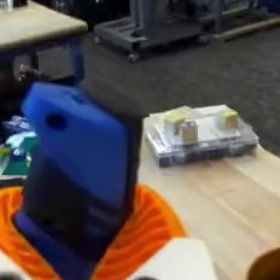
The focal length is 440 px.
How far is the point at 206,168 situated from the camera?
853mm

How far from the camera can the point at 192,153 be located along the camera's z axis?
86.7 centimetres

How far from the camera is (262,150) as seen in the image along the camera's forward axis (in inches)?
35.80

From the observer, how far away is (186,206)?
29.56 inches

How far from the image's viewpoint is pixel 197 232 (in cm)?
69.6

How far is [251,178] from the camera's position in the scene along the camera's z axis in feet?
2.699

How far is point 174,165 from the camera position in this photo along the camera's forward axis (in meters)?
0.862

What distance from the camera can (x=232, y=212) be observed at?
28.97 inches

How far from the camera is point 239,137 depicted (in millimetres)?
893
